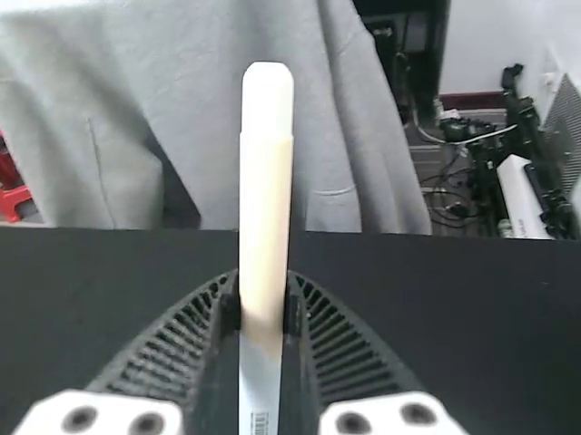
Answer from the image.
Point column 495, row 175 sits 48.6 inches from the camera.
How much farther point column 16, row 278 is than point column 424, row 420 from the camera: 17.9 inches.
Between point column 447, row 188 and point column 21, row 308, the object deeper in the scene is point column 447, row 188.
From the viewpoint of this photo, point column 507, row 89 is 57.0 inches away.
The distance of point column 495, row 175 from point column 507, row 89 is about 16.3 inches.
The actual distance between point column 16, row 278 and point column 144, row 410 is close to 21.9 inches.
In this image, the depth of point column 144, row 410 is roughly 3.0 inches.
